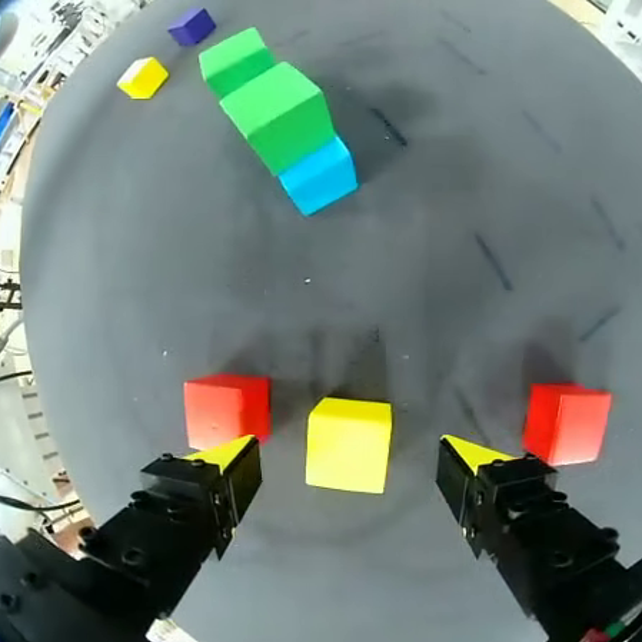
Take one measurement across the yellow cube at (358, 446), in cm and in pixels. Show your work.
Actual size: about 3.0 cm
Edge pixels: (306, 441), (389, 449)
Size in pixels = sqrt((389 - 306)^2 + (449 - 441)^2) = 83 px
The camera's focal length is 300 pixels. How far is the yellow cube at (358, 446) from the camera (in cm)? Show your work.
Distance from the camera = focal length * actual size / size in pixels = 300 * 3.0 / 83 = 10.8 cm
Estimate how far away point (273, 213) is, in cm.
13.8
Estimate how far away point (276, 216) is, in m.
0.14
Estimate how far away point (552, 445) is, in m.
0.10
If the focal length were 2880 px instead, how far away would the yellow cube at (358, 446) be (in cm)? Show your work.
Distance from the camera = focal length * actual size / size in pixels = 2880 * 3.0 / 83 = 104.1 cm
